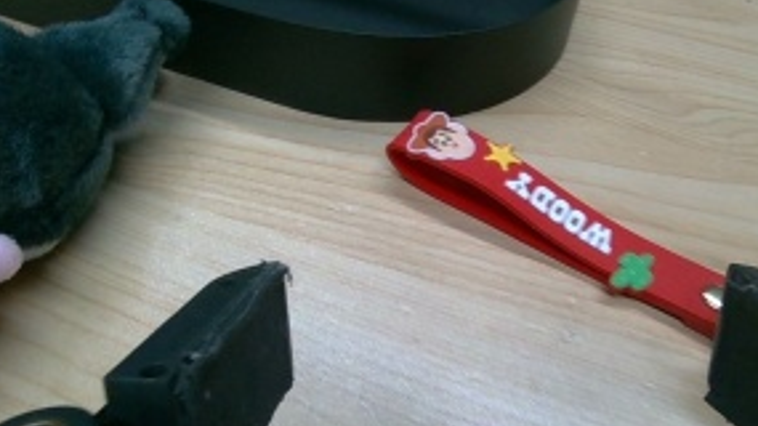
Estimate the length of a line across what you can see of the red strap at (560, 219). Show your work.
True size ~ 9.2 cm
Endpoints: (400, 134), (707, 297)
Size in the image = sqrt((707 - 400)**2 + (297 - 134)**2) = 348 px
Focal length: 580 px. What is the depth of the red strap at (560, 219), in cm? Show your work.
Distance = focal length * true size / size in the image = 580 * 9.2 / 348 = 15.3 cm
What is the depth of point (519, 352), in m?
0.139
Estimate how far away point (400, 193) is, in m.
0.166
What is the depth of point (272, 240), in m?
0.150
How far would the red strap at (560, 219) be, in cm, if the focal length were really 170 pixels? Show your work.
Distance = focal length * true size / size in the image = 170 * 9.2 / 348 = 4.5 cm
